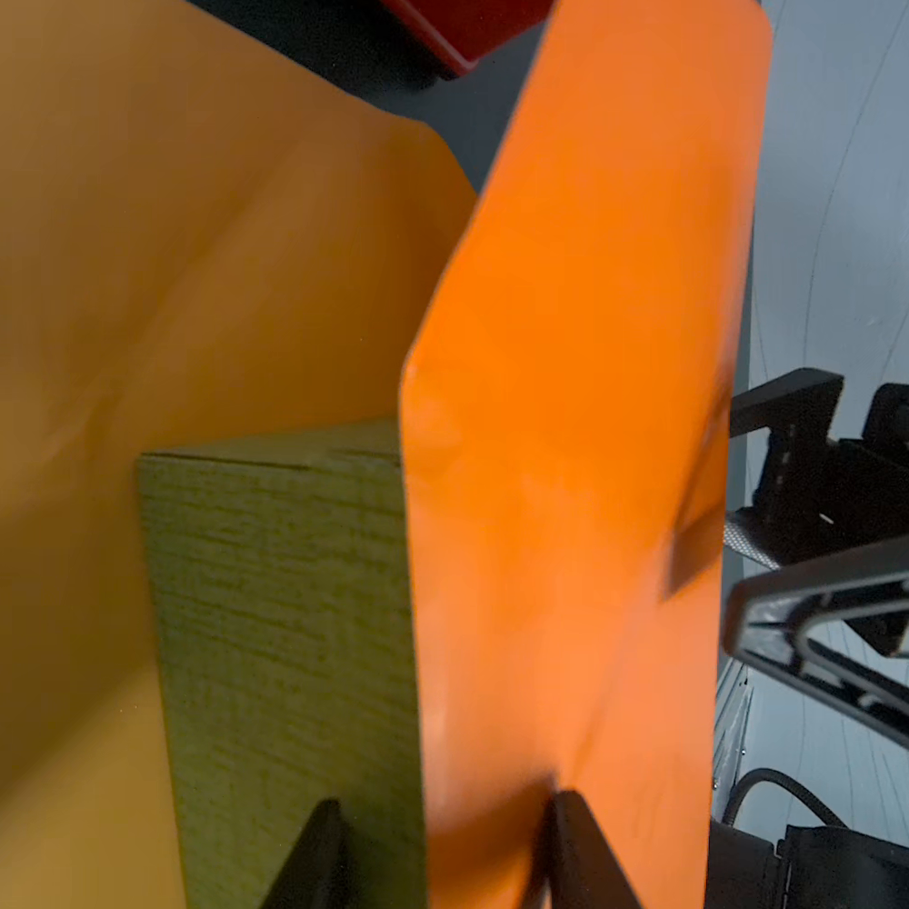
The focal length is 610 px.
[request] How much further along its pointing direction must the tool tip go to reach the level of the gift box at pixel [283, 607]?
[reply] 1.0 cm
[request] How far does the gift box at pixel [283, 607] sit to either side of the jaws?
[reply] left by 2.2 cm
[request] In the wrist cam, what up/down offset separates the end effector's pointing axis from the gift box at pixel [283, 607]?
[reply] up by 3.5 cm
